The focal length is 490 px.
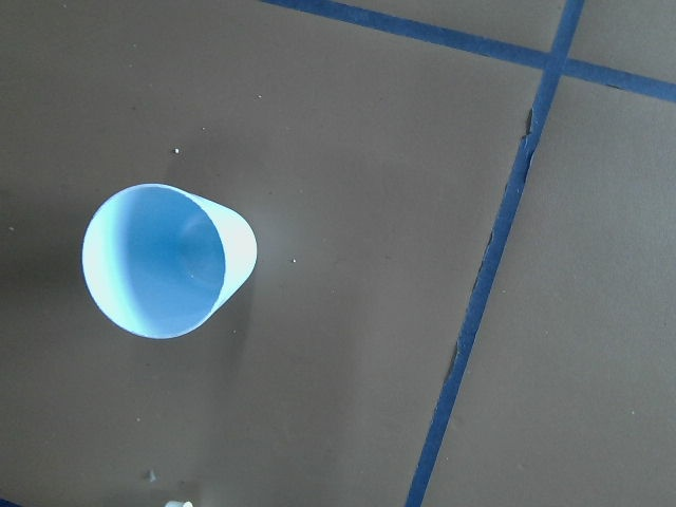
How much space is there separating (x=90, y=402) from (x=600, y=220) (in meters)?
0.35

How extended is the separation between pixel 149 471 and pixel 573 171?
0.34m

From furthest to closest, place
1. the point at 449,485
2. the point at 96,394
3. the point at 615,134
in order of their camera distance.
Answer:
the point at 96,394 > the point at 449,485 > the point at 615,134

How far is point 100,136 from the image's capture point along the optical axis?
1.051 ft

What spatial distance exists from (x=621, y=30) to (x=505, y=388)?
21.9cm

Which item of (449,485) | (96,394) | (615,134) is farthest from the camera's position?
(96,394)

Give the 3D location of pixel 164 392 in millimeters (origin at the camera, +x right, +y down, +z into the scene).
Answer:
(-118, 95, 330)

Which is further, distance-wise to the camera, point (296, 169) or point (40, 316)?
point (40, 316)

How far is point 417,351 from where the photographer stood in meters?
0.31

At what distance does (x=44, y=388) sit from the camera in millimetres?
340

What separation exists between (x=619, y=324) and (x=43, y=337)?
0.37 meters

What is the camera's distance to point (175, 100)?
312 millimetres

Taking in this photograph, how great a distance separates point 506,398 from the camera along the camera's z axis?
30.1 cm

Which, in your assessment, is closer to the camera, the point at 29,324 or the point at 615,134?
the point at 615,134

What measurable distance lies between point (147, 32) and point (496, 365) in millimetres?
304

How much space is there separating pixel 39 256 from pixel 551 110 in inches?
13.49

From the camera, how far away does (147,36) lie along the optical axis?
311mm

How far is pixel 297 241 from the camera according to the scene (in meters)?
0.31

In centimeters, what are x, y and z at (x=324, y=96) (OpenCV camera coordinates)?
(-0.9, -9.5, 30.0)

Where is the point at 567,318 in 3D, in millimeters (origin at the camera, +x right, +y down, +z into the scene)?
(137, 40, 292)

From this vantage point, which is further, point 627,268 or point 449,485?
point 449,485

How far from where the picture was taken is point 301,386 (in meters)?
0.32

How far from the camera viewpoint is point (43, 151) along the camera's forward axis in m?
0.33
